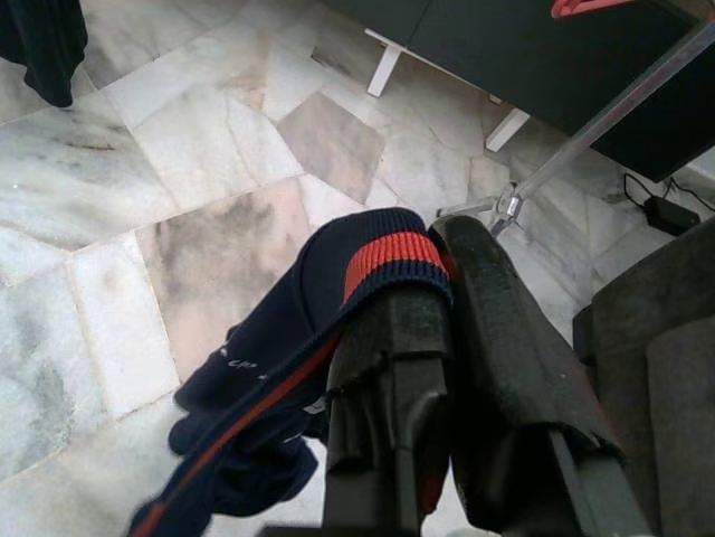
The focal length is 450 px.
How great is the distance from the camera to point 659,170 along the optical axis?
1.149 meters

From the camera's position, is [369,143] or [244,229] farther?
[369,143]

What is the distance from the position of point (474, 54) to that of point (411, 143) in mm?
288

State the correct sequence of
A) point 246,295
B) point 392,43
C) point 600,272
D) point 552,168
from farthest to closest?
point 600,272 > point 392,43 > point 246,295 > point 552,168

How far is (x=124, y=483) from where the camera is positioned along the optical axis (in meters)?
0.677

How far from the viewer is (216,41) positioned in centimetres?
115.2

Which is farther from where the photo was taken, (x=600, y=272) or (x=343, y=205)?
(x=600, y=272)

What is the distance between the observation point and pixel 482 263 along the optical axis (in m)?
0.071

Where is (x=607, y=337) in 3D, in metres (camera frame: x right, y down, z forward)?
(0.552, 0.168, 1.003)

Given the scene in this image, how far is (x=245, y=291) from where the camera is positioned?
0.882m

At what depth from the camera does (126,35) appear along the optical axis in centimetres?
105.8

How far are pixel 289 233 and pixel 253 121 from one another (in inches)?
12.11

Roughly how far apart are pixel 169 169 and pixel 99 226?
0.606ft

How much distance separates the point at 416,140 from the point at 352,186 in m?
0.278

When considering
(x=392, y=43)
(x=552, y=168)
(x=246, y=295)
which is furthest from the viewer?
(x=392, y=43)

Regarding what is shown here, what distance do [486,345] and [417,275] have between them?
1.4cm

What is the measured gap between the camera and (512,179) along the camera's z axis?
4.360 ft

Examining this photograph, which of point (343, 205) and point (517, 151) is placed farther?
point (517, 151)

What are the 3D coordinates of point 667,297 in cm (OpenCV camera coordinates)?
(61.2, 7.1, 89.4)

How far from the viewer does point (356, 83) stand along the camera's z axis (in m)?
1.272

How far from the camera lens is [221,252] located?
90.2 cm

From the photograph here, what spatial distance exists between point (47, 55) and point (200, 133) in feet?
1.034

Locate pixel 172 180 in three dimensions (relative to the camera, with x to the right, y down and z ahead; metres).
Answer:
(-0.383, -0.166, 0.934)
